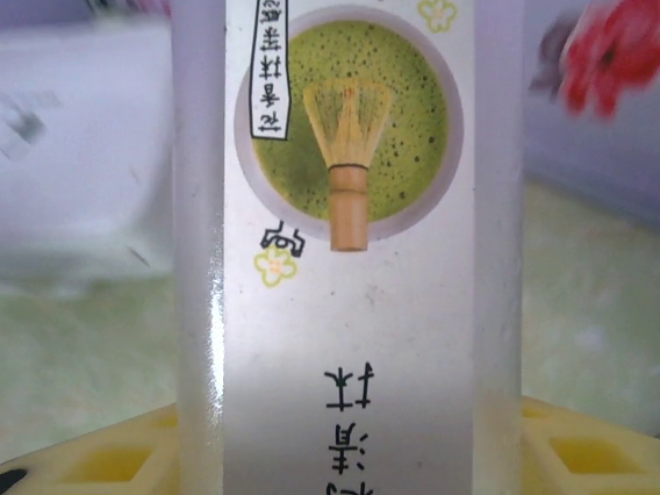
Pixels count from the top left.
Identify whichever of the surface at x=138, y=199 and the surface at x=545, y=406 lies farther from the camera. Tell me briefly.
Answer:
The surface at x=138, y=199 is the more distant one.
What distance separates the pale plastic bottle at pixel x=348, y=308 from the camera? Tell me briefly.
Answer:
Looks like 0.071 meters.
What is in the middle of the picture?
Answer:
It is a pale container with a white label showing a bowl of green matcha and a bamboo whisk.
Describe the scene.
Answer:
A pale container with a matcha label fills the centre of the view, with yellow gripper parts at the bottom on both sides. Behind it are a blurry white object on the left, a red flower-like shape at the upper right and a pale greenish surface.
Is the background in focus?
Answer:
No, it is blurry.
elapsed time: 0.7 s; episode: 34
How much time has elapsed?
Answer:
0.7 s
